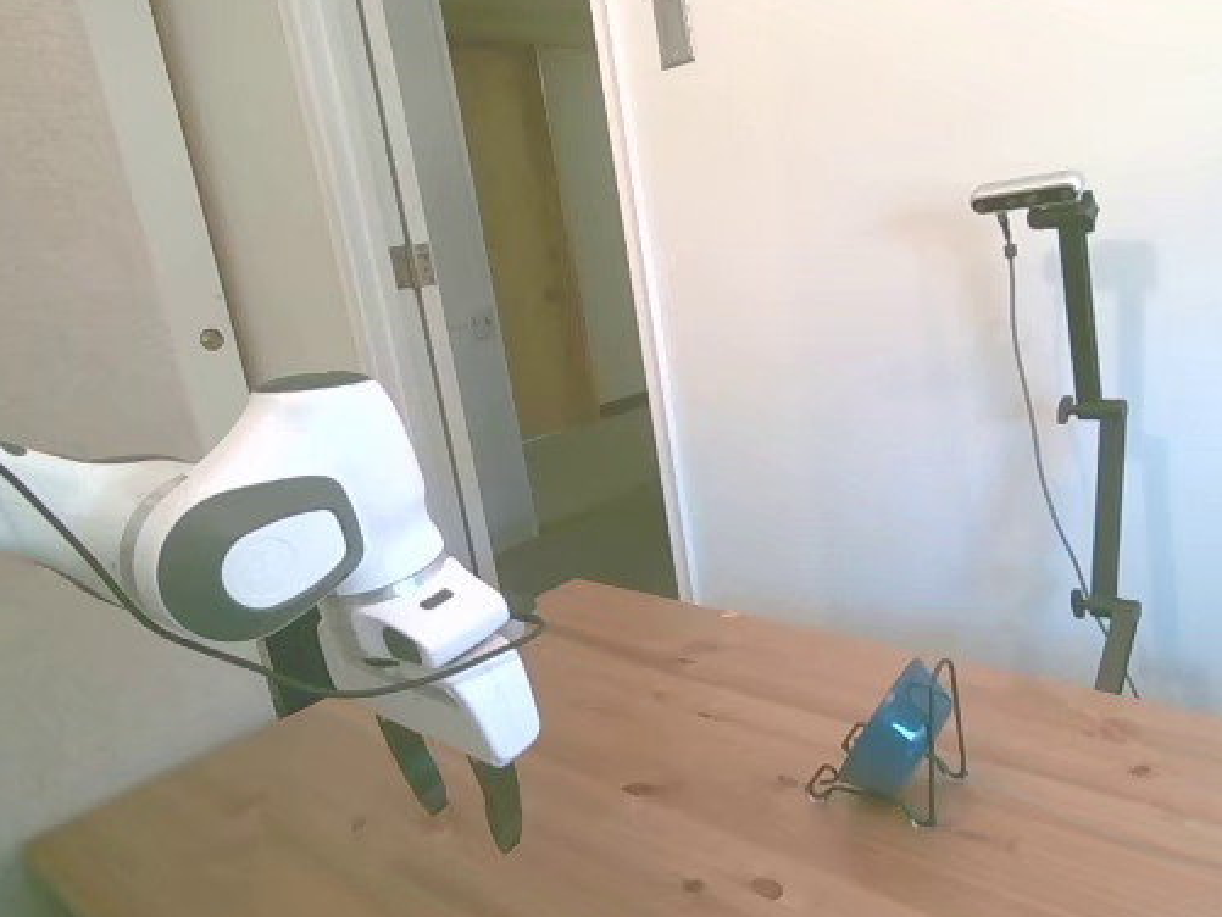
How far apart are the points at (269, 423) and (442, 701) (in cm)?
20.5
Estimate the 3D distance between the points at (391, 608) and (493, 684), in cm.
7.9
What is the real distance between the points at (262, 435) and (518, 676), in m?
0.210
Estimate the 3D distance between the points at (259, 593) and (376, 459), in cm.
10.4
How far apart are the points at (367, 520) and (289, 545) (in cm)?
5.9
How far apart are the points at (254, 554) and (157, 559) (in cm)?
4.7
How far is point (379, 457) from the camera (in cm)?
58.2
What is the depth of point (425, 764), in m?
0.723
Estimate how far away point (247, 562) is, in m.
0.512
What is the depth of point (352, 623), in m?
0.603
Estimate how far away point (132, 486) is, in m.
0.559
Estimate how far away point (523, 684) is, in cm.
61.2
